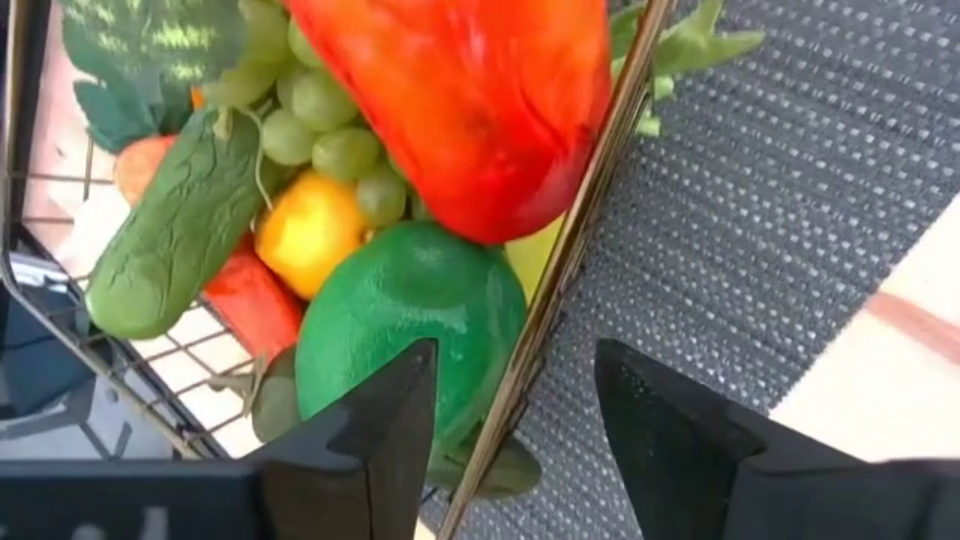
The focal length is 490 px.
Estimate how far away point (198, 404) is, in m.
0.402
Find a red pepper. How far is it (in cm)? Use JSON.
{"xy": [474, 77], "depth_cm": 9.5}
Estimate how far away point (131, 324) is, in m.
0.159
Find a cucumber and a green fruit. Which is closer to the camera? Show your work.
Cucumber: pixel (174, 240), depth ~ 16.1 cm
Green fruit: pixel (425, 284), depth ~ 13.3 cm
Compare the depths: 13.3 < 16.1
Answer: green fruit
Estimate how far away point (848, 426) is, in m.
0.191
